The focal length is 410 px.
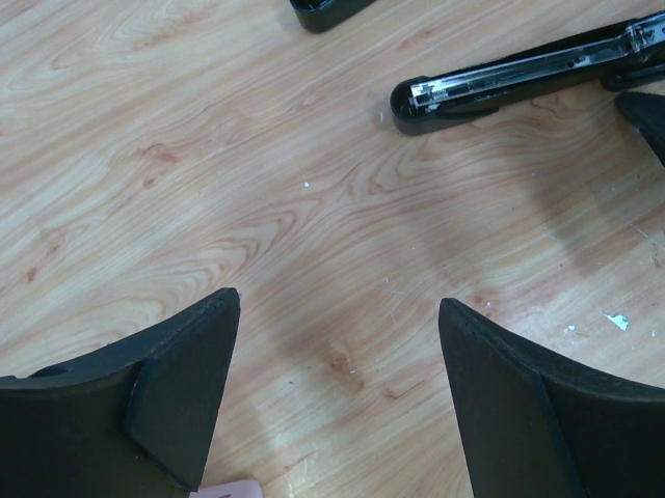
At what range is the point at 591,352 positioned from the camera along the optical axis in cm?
24.1

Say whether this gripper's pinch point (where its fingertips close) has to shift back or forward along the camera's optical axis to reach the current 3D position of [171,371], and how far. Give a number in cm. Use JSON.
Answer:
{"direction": "back", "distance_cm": 5.6}

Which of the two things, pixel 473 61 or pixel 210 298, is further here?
pixel 473 61

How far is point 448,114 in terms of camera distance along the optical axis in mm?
239

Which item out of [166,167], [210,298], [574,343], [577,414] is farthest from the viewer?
[166,167]

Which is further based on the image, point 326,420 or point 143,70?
point 143,70

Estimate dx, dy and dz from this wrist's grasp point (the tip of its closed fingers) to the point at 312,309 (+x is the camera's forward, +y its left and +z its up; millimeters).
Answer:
(102, 16, -17)

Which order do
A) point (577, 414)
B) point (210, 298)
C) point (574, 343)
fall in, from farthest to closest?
point (574, 343), point (210, 298), point (577, 414)

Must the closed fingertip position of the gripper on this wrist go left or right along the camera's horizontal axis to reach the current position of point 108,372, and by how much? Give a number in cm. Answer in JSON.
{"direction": "left", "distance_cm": 4.1}

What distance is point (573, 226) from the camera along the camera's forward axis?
24.8 cm

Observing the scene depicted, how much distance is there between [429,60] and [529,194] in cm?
10.7

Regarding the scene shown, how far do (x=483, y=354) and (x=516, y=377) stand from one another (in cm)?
1.9

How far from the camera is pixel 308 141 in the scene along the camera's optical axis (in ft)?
0.85

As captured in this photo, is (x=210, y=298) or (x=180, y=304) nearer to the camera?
(x=210, y=298)

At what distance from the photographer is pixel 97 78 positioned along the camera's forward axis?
10.63 inches

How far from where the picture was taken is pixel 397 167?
25.6 cm

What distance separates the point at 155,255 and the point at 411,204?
16.6 centimetres

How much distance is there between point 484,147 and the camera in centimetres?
25.5

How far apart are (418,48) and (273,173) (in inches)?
4.90

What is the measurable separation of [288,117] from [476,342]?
0.663ft

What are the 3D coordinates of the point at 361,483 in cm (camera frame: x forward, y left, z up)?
(24.1, -1.3, -13.9)

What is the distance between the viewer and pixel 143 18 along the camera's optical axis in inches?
10.70

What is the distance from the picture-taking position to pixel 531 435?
7.7 centimetres

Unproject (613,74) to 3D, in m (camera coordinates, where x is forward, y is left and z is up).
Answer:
(0.245, -0.168, 0.109)

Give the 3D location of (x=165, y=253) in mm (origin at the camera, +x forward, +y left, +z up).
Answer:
(258, 111, -1)

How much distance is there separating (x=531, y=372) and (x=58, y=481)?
8.4cm

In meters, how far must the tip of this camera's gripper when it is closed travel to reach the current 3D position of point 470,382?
0.06
